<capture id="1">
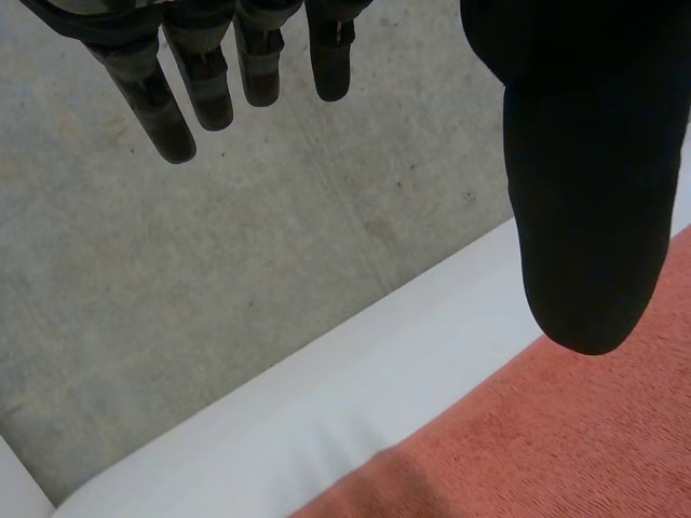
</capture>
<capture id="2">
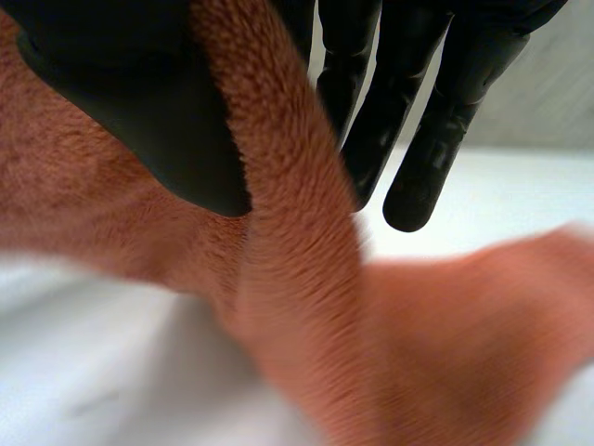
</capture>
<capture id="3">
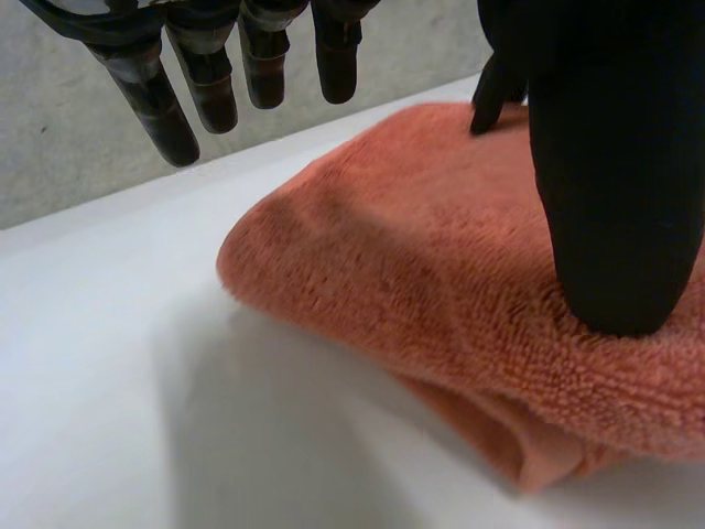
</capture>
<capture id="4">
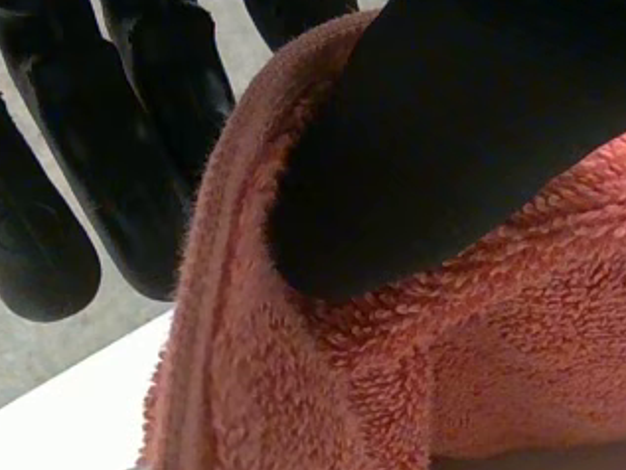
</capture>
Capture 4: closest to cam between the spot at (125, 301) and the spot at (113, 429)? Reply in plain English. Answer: It looks like the spot at (113, 429) is nearer.
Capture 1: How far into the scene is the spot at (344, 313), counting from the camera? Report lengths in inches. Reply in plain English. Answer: It's roughly 27 in from the lens.
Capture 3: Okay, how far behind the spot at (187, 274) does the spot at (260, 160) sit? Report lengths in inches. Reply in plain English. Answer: The spot at (260, 160) sits 8 in further back.
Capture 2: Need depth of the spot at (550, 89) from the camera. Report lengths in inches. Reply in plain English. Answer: 23 in from the camera.
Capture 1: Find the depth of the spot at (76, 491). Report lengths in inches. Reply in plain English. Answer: Maybe 23 in.
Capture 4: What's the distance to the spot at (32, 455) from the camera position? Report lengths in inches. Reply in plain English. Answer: I'd estimate 21 in.
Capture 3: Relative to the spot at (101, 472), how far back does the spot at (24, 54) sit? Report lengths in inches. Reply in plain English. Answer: The spot at (24, 54) is farther by 11 in.
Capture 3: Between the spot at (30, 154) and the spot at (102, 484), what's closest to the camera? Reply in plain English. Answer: The spot at (102, 484), it seems.
